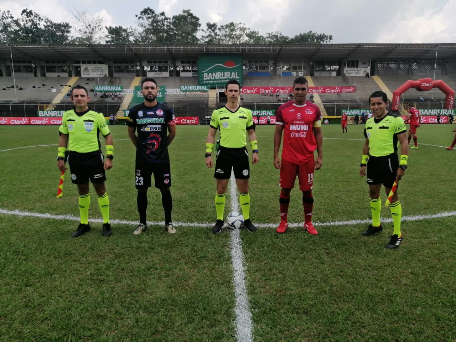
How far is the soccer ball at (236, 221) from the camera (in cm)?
481.6
